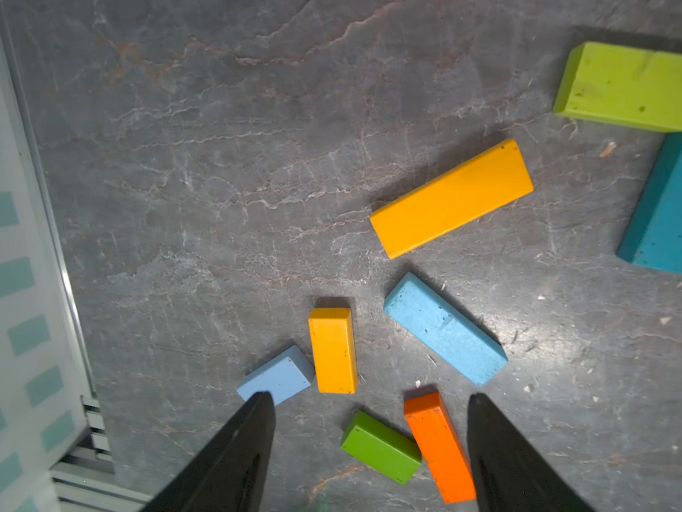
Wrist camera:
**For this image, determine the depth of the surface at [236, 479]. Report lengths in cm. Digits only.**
8

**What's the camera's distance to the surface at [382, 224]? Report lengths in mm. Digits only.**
173

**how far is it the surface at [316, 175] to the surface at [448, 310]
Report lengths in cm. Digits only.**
12

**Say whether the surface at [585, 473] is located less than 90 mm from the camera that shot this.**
no

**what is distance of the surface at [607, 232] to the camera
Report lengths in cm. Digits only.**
16

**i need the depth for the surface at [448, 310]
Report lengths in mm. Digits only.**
183

